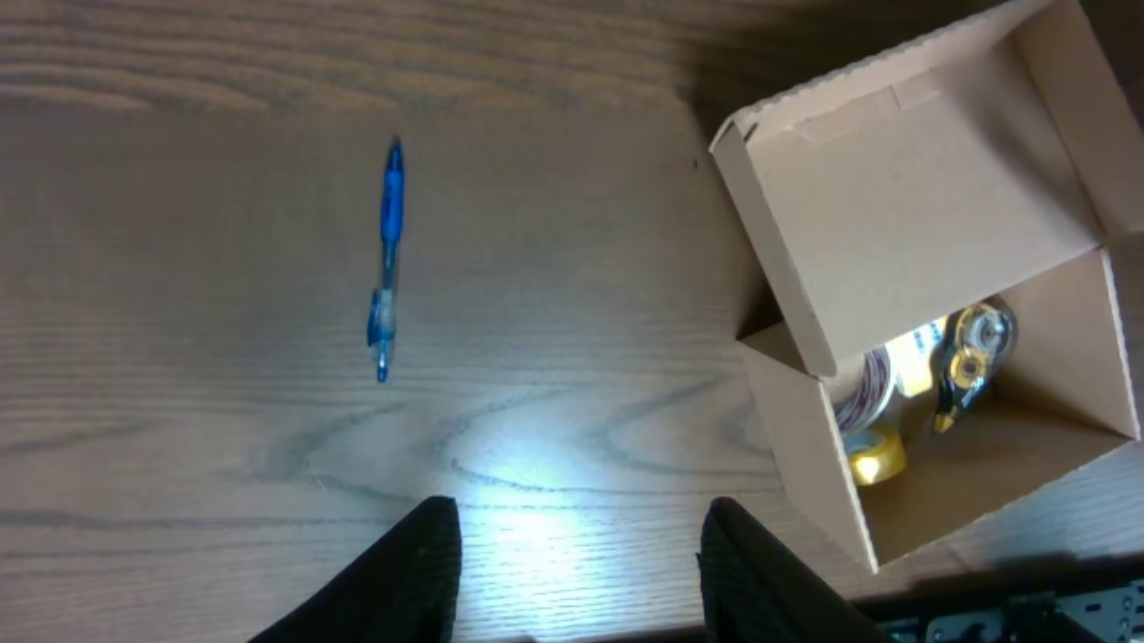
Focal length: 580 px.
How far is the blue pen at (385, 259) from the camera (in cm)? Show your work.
Real size ≈ 14.3 cm
Opposite edges: (377, 379), (393, 144)
Apparent size = √((393 − 377)² + (379 − 144)²) = 236 px
Distance from the camera = focal length × real size ÷ apparent size = 580 × 14.3 ÷ 236 = 35.1 cm
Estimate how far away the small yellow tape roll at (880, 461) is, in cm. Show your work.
Real size ≈ 3.4 cm
Opposite edges: (866, 431), (885, 479)
Apparent size = √((885 − 866)² + (479 − 431)²) = 52 px
Distance from the camera = focal length × real size ÷ apparent size = 580 × 3.4 ÷ 52 = 37.9 cm
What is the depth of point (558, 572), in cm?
41.4
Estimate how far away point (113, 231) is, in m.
0.325
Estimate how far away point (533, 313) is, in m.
0.377
